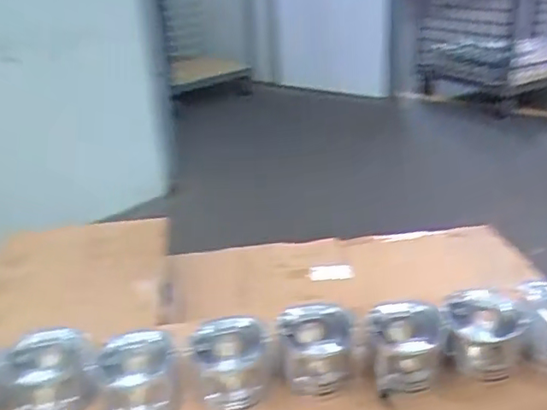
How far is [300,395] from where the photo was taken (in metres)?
0.792

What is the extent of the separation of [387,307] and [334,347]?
4.55 inches

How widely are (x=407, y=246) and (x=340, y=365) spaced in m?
0.719

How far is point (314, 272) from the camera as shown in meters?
1.308

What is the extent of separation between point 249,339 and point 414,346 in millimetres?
236

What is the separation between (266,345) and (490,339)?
0.308 metres

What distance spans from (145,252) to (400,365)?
74.2 cm

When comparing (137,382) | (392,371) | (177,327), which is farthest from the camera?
(177,327)

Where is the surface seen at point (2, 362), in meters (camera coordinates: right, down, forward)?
(-0.347, 0.202, 0.714)

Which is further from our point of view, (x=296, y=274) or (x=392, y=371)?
(x=296, y=274)

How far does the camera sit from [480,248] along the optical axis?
57.92 inches

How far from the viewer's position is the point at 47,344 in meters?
0.785

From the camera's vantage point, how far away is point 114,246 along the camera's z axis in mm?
1295

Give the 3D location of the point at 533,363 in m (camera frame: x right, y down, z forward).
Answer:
(0.365, 0.222, 0.785)

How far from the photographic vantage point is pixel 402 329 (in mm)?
850

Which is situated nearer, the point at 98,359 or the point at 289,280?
the point at 98,359

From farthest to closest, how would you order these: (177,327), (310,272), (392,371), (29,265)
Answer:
(310,272), (29,265), (177,327), (392,371)

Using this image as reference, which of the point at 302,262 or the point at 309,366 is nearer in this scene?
the point at 309,366

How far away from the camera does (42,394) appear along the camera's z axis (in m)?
0.746

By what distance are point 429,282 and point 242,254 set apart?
1.659 ft

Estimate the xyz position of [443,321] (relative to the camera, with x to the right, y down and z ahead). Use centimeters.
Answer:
(25.7, 17.7, 84.7)

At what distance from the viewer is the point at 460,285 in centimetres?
150.9

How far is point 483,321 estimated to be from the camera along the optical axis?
84.5cm
